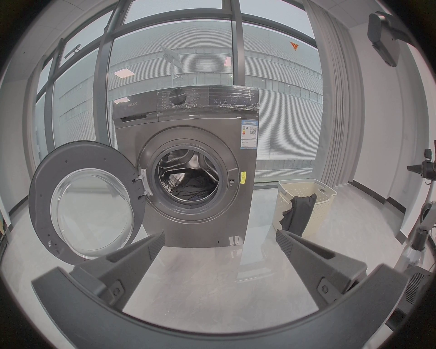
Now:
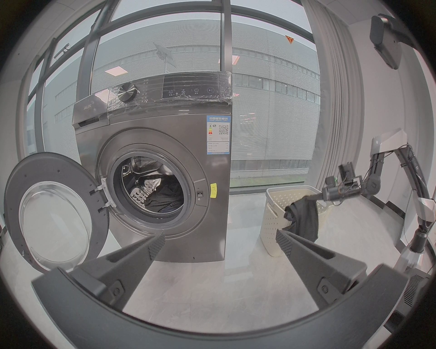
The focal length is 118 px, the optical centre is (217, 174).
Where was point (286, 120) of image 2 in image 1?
[292, 122]
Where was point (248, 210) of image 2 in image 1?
[260, 203]
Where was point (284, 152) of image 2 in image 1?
[290, 151]
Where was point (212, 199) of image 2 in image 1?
[241, 185]
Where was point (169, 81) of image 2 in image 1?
[213, 91]
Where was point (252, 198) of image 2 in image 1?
[262, 193]
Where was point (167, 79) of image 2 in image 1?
[211, 89]
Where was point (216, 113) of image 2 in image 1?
[248, 119]
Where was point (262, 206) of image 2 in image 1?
[272, 200]
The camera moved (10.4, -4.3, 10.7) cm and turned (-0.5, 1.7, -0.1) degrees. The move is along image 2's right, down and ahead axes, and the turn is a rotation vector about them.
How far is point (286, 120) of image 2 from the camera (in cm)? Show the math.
In image 1: (292, 122)
Lens distortion: too large to triangulate
Depth: about 104.7 cm
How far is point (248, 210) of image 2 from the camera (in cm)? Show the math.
In image 1: (260, 203)
Lens distortion: small
Without the rotation = (260, 203) rotated by (0.5, -1.7, 0.1) degrees = (256, 202)
Shift in x = 256 - 248 = 8 px, too small to triangulate
Depth: about 100.8 cm
